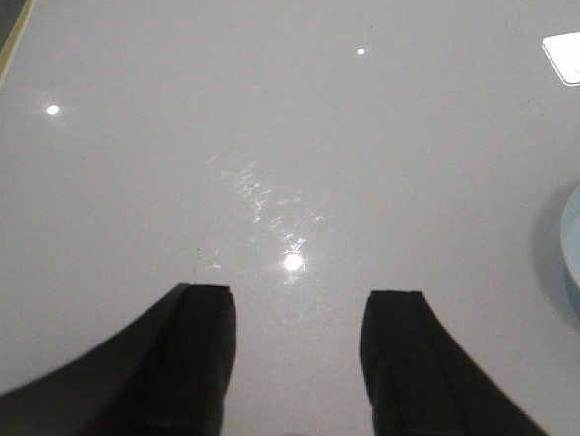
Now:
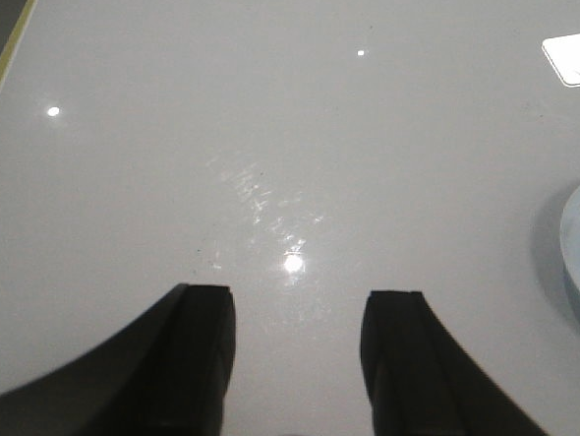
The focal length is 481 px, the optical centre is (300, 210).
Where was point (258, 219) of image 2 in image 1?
[257, 218]
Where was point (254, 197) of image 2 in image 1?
[253, 196]
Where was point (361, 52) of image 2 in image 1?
[361, 51]
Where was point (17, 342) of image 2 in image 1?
[16, 341]
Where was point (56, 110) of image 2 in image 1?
[55, 109]
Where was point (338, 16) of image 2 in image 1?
[338, 14]
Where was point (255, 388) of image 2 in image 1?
[254, 387]
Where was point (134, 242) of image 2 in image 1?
[133, 241]
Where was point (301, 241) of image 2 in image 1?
[301, 240]
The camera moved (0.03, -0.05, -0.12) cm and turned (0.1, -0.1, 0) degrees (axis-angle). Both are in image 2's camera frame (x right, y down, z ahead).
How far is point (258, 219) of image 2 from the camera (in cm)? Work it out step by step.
Match in image 1: (257, 218)
Lens distortion: small
With the camera's turn undone = (257, 218) rotated by (-0.1, 0.1, 0) degrees = (258, 219)
Disparity in x = 258 - 258 = 0 px, too small to triangulate
Depth by eye ≈ 43.7 cm
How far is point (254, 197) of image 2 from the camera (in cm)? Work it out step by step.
Match in image 1: (253, 196)
Lens distortion: small
With the camera's turn undone = (253, 196) rotated by (-0.1, 0.1, 0) degrees = (254, 197)
Disparity in x = 254 - 254 = 0 px, too small to triangulate
Depth by eye ≈ 45.3 cm
